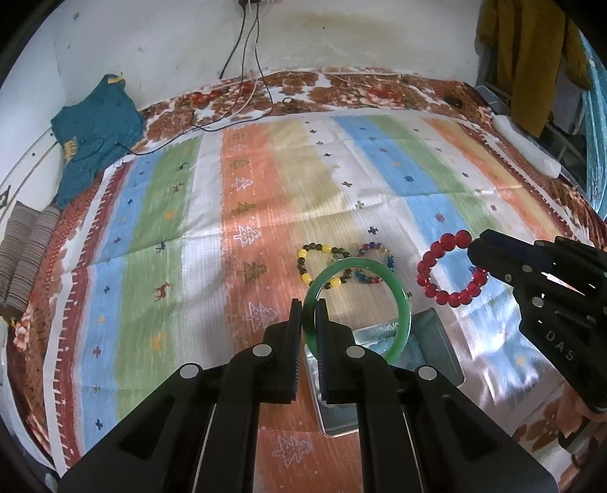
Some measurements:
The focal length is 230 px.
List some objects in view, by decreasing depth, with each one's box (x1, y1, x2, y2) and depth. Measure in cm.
- blue bead bracelet: [354, 242, 395, 284]; 31.0 cm
- yellow black bead bracelet: [297, 242, 352, 289]; 30.3 cm
- gray metal tray: [304, 309, 464, 437]; 21.8 cm

